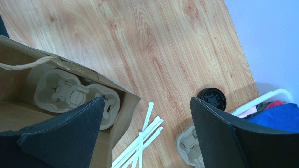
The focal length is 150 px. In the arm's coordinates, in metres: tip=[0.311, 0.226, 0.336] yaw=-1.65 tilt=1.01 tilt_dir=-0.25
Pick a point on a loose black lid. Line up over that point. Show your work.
Loose black lid: at (211, 99)
Where the gripper would land: (121, 100)
Offset right in the image ≈ 0.290 m
Offset up in the image ≈ 0.002 m
Image right, in the arm's axes = (cos(yaw), sin(yaw)) = (cos(-1.65), sin(-1.65)) = (-0.079, -0.997)
Image up, in the arm's axes = (-sin(yaw), cos(yaw)) = (0.997, -0.079)
Move = offset right × image right + offset up × image up = 0.290 × (-0.079, -0.997) + 0.002 × (0.997, -0.079) = (-0.021, -0.289) m
Goal = tip + move = (0.311, 0.226) + (-0.021, -0.289) = (0.290, -0.063) m
Length of the move = √((-0.021)² + (-0.289)²) = 0.290 m
Lined up to begin with (within 0.02 m)? 0.290 ≥ 0.02, so no
